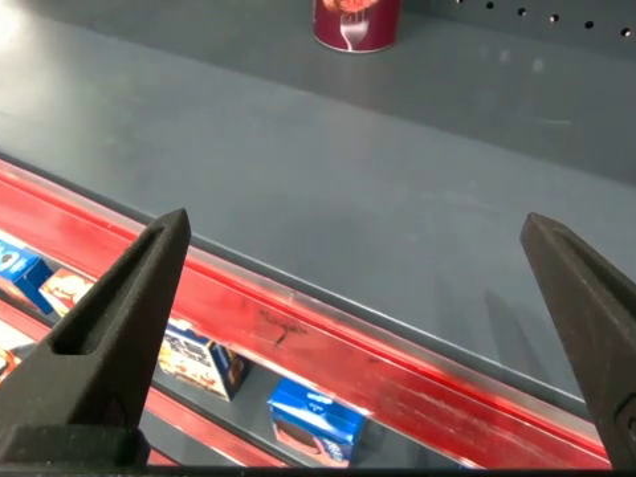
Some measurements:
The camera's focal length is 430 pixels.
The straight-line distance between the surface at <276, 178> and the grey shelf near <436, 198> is 9.2 centimetres.
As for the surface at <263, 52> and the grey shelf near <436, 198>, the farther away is the surface at <263, 52>.
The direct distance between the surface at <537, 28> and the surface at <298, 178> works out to 29.5 centimetres.
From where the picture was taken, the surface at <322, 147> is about 26.9 centimetres away.
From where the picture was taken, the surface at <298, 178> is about 25.1 centimetres away.
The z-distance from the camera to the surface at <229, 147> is 27.0 centimetres.
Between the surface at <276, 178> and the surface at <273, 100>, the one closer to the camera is the surface at <276, 178>.
